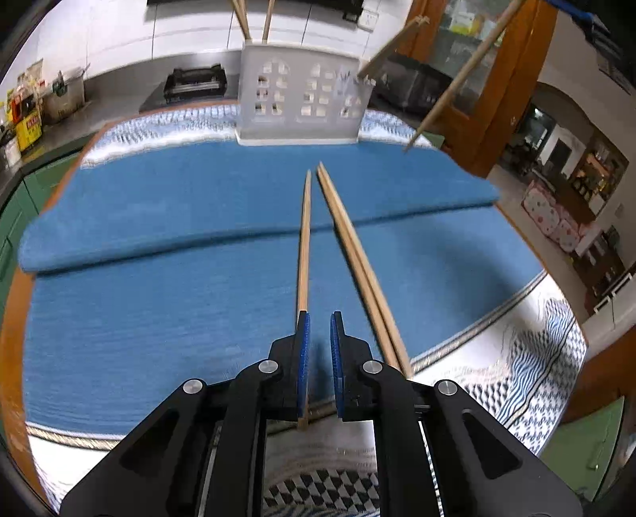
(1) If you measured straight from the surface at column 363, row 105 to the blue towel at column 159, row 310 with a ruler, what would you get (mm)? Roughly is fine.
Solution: 365mm
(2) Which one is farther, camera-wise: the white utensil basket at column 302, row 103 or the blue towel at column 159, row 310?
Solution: the white utensil basket
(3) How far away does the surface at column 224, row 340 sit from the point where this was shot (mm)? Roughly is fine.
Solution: 143mm
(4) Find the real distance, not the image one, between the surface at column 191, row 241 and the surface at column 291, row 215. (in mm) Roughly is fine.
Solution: 91mm
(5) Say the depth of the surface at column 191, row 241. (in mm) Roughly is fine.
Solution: 178mm
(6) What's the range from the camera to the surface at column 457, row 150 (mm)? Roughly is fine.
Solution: 868mm
